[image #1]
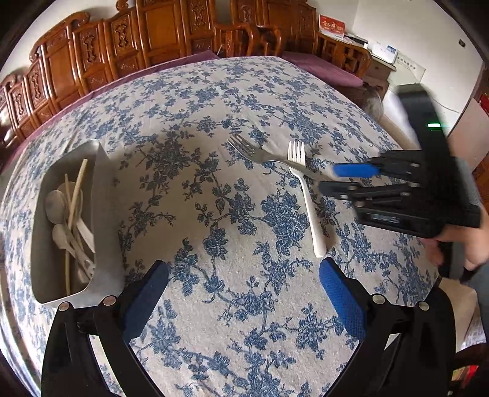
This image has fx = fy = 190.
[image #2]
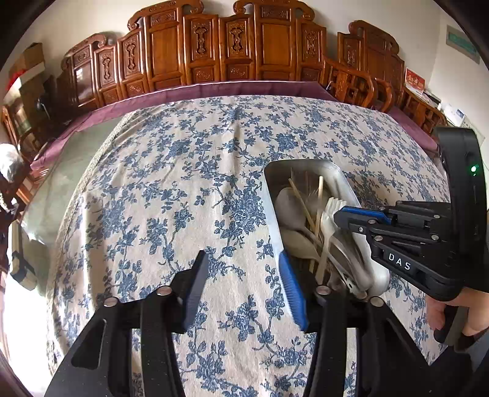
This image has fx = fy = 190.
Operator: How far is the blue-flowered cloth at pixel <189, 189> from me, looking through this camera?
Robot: Approximately 297 mm.
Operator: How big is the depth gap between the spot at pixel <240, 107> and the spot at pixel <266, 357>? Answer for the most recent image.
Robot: Approximately 318 mm.
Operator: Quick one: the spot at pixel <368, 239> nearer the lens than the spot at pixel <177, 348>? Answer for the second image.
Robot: Yep.
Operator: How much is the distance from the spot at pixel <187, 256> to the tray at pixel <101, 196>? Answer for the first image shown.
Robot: Approximately 117 mm.
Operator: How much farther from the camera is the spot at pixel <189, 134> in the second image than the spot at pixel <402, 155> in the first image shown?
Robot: 246 mm.
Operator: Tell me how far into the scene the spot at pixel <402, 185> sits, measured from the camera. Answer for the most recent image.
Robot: Approximately 315 mm.
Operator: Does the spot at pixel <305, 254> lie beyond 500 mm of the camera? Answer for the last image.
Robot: Nope.
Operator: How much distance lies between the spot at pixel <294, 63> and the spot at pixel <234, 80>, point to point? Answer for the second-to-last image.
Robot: Approximately 622 mm.
